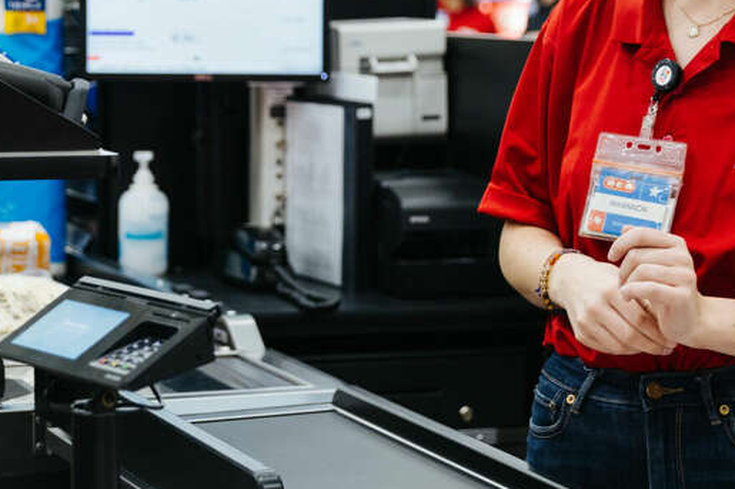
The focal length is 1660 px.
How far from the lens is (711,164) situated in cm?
207

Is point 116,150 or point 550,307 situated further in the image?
point 116,150

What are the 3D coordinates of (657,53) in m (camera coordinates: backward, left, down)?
(-2.16, -0.38, -0.25)

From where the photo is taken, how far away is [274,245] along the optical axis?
12.5 feet

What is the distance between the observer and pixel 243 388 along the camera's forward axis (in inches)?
109

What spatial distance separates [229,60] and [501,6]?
6.87m

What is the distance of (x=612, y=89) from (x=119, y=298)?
72cm

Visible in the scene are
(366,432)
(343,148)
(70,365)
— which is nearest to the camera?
(70,365)

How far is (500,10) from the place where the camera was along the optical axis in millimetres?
10545

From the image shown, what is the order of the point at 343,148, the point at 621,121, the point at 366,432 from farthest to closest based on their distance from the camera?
the point at 343,148, the point at 366,432, the point at 621,121

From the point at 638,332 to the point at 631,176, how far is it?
0.25 meters

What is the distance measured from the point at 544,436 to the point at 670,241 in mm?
415

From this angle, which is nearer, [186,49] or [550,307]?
[550,307]

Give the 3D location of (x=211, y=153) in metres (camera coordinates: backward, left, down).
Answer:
(-4.12, 0.39, -0.23)

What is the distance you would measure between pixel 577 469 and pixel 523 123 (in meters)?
0.49

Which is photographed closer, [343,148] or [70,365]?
[70,365]

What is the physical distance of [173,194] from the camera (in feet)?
13.7

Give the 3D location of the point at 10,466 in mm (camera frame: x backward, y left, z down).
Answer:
(-2466, 528, 329)

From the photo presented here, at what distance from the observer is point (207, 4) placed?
383cm

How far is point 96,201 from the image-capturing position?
4096 millimetres

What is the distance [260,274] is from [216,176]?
0.42 meters

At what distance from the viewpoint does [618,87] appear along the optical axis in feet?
7.16

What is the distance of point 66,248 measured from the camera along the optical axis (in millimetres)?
4096
